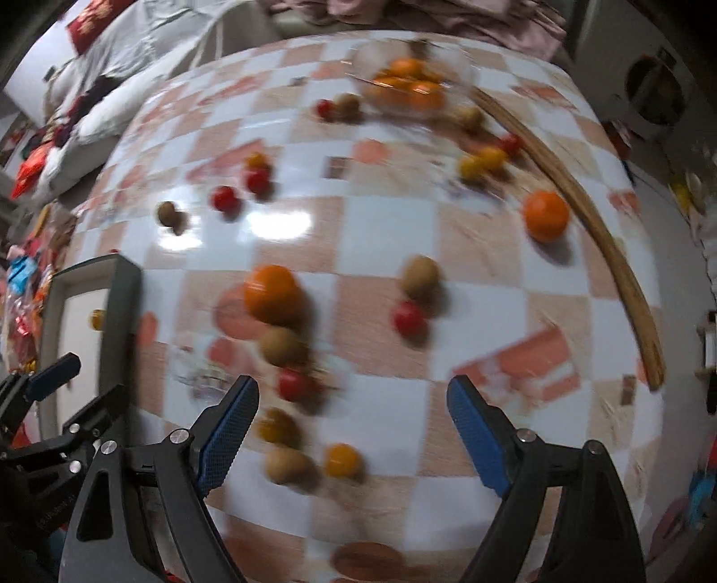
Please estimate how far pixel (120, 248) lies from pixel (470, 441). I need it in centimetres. Approximately 35.4 cm
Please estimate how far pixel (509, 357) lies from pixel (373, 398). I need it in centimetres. Approximately 9.1 cm
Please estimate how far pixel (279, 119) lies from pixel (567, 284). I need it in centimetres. Approximately 30.5 cm
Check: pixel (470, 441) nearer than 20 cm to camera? Yes
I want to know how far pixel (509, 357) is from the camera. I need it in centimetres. Approximately 15.5 cm
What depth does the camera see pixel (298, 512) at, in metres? Approximately 0.146 m
